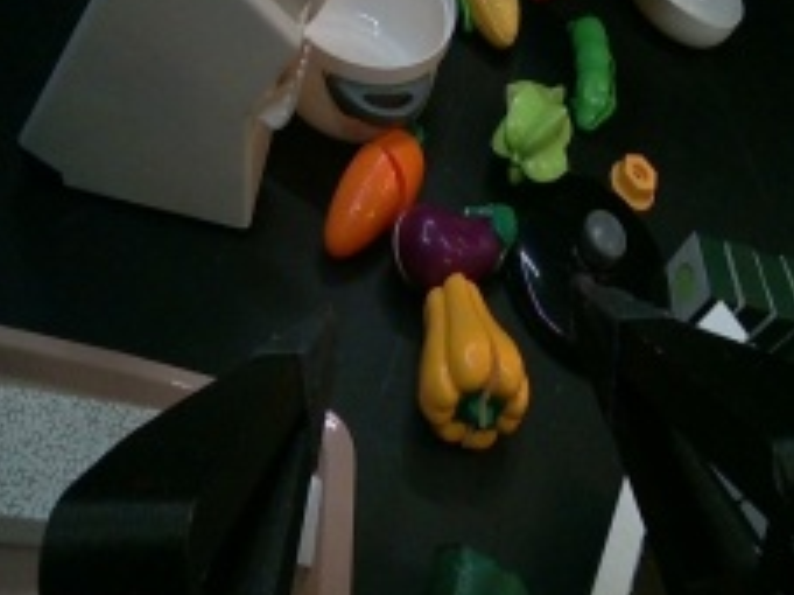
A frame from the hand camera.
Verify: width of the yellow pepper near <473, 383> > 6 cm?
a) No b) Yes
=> a) No
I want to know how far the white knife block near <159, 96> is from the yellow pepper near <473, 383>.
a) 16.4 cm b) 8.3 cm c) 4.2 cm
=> a) 16.4 cm
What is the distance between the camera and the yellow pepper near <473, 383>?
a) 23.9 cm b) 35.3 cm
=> a) 23.9 cm
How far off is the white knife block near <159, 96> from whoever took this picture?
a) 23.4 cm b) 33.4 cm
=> a) 23.4 cm
